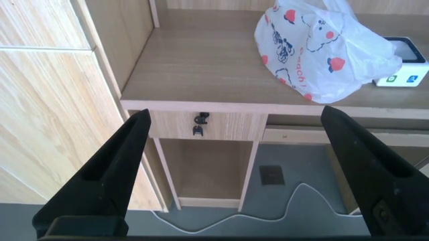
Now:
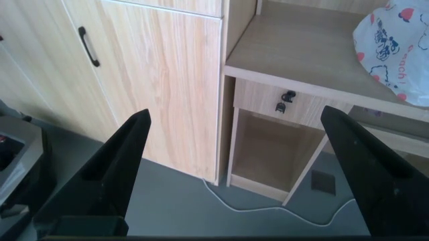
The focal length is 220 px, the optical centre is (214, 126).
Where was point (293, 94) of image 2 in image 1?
[207, 115]
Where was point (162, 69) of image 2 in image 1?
[48, 116]
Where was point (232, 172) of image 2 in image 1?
[179, 195]
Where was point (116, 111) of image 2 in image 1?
[15, 169]
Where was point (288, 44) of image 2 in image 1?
[192, 57]
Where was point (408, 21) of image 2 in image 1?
[293, 23]
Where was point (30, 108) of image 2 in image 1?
out of view
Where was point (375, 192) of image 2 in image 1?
on the gripper
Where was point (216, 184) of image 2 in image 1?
[166, 211]
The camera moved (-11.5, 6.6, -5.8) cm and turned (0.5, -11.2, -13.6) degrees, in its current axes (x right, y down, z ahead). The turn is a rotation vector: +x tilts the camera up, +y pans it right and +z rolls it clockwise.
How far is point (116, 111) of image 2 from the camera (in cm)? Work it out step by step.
Match in image 1: (15, 169)
Lens distortion: small
With the camera's turn undone = (15, 169) rotated by (-0.5, 11.2, 13.6) degrees = (78, 128)
Disparity in x = 78 - 116 = -38 px
Pixels from centre = 78 - 214 = -136 px
Depth = (focal length × move right - pixels from centre × move ahead) / disparity = (220 × (-11.5) - (-136) × (-5.8)) / (-38) = (-2530 - 788.8) / (-38) = -3318.8 / (-38) = 87.3 cm
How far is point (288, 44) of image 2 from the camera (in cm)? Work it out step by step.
Match in image 1: (192, 57)
Lens distortion: small
With the camera's turn undone = (192, 57) rotated by (-0.5, 11.2, 13.6) degrees = (251, 60)
Disparity in x = 251 - 288 = -37 px
Pixels from centre = 251 - 214 = 37 px
Depth = (focal length × move right - pixels from centre × move ahead) / disparity = (220 × (-11.5) - 37 × (-5.8)) / (-37) = (-2530 - (-214.6)) / (-37) = -2315.4 / (-37) = 62.6 cm
